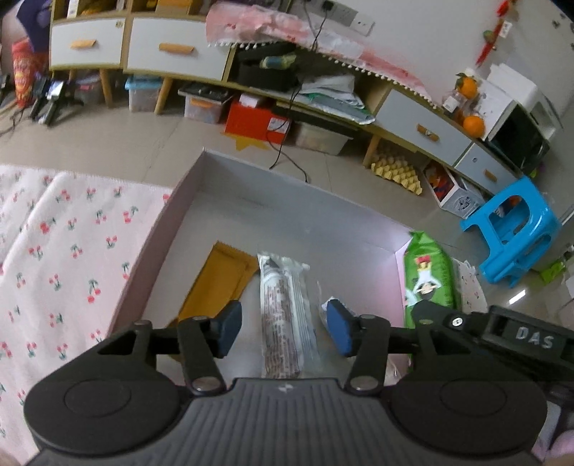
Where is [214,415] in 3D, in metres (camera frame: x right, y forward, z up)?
(-0.015, 0.046, -0.036)

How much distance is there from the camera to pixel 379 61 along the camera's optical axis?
2.380ft

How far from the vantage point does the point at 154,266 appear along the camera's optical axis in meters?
0.176

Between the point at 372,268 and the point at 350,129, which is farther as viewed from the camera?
the point at 350,129

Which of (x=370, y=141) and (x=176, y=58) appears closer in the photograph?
(x=176, y=58)

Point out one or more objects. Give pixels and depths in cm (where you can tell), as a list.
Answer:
- red box [255,120]: 87.0 cm
- long low cabinet [172,50]: 62.8 cm
- green pack [429,276]: 17.6 cm
- black cable [287,158]
- cherry-print cloth [72,244]: 17.4 cm
- shallow white box [187,183]: 20.8 cm

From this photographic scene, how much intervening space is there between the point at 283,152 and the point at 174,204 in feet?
2.654

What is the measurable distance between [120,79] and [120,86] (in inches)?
1.44

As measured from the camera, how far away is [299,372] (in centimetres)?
12.8

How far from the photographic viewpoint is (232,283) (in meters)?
0.198

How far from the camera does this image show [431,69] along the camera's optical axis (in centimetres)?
88.0

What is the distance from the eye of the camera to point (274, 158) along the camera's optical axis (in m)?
0.896

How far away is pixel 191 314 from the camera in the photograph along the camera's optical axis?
6.70 inches

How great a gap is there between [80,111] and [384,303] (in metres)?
1.212

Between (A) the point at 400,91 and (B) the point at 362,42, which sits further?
(B) the point at 362,42

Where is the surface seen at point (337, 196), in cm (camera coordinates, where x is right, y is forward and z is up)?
(5.1, 25.6, 4.7)

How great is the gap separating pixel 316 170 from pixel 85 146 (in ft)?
2.711

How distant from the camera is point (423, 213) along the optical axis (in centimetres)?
104.9
